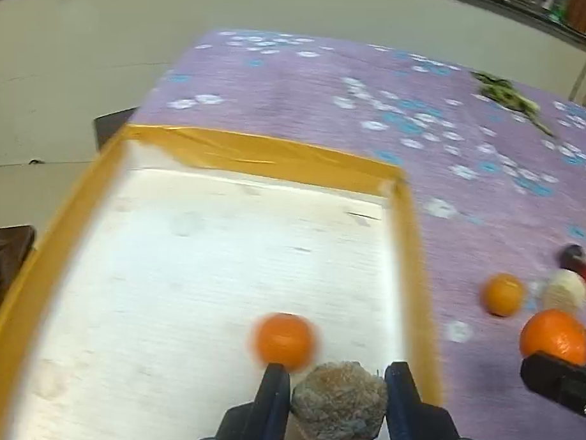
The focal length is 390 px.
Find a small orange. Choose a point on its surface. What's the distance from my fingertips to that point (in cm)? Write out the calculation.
Where the fingertips would meet: at (333, 374), depth ≈ 13.1 cm
Small orange: at (285, 338), depth ≈ 19.8 cm
Ahead = object depth - fingertip depth = 19.8 - 13.1 = 6.7 cm
Right of the fingertips ≈ -2.5 cm
Down from the fingertips ≈ -0.1 cm
Distance = sqrt(ahead^2 + right^2 + down^2) = sqrt(6.7^2 + (-2.5)^2 + (-0.1)^2) = 7.2 cm
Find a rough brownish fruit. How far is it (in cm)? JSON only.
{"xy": [339, 414], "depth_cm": 11.0}
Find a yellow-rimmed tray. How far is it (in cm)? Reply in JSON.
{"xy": [421, 280], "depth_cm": 23.0}
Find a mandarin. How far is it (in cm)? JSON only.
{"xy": [555, 337], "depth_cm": 14.7}
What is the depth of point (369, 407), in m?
0.11
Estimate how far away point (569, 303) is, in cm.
26.4
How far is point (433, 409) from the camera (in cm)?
9.3
